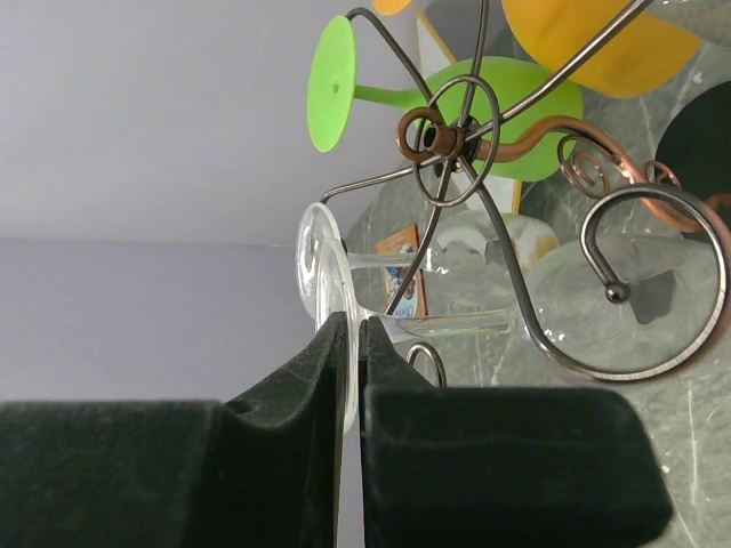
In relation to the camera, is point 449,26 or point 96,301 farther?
point 96,301

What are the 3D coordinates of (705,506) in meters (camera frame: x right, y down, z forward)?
(0.286, 0.204, 0.384)

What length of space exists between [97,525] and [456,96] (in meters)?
0.27

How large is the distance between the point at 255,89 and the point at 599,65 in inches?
19.98

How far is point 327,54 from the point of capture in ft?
0.84

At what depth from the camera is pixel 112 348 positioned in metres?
0.82

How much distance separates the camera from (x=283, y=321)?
3.238 feet

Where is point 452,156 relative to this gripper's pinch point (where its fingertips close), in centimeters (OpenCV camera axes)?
(3.7, -6.6, 4.3)

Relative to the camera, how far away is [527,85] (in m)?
0.28

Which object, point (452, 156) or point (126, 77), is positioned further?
point (126, 77)

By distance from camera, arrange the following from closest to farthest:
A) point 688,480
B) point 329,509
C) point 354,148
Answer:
point 329,509 < point 688,480 < point 354,148

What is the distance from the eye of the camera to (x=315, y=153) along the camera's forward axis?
78.8 cm

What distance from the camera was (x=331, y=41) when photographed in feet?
0.82

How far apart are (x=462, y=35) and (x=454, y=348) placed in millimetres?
456

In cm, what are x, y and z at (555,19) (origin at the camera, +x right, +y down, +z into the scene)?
(9.2, -12.7, 22.5)

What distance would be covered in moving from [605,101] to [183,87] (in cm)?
52.7

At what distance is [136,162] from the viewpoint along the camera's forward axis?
715mm

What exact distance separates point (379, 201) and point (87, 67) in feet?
1.78

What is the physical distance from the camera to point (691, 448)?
0.40 meters

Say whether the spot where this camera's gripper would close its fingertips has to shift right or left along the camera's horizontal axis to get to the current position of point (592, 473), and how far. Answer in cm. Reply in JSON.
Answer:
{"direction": "right", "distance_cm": 1.8}

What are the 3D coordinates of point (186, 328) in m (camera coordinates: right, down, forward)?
(-0.373, 0.114, 0.890)

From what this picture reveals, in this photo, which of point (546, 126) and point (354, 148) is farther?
point (354, 148)

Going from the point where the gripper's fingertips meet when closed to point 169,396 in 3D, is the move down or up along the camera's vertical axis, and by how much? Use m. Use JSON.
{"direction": "down", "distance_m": 0.216}

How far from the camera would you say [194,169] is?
75.9 centimetres

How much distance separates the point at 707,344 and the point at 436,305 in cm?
64.7

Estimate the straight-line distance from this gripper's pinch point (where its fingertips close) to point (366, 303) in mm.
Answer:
828

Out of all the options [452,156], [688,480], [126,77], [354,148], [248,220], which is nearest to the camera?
[452,156]
